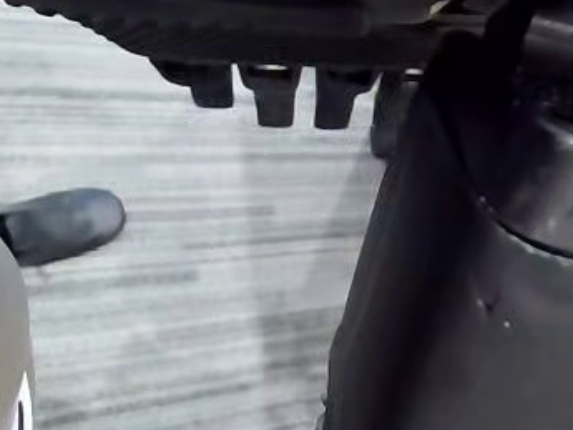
Straight-line distance, pixel [344, 148] to pixel [112, 332]?
a: 52 inches
b: 34 inches
c: 15 inches
d: 22 inches
c: 15 inches
i need the depth for pixel [558, 316]
a: 2 inches
b: 5 inches
c: 3 inches
d: 1 inch
a: 2 inches
Tell me how far it is between pixel [306, 210] and pixel [57, 215].
a: 8 inches
b: 12 inches
b: 12 inches
How far from pixel [198, 140] is pixel [558, 316]?
a: 50 inches
b: 210 inches
c: 24 inches
d: 102 inches
c: 24 inches
Distance of pixel [57, 215] from camera < 10 inches?
a: Yes
b: No
b: No
Need depth of pixel [306, 210] from the camera.
a: 120 inches
b: 255 inches
c: 56 inches
d: 26 inches
d: 26 inches
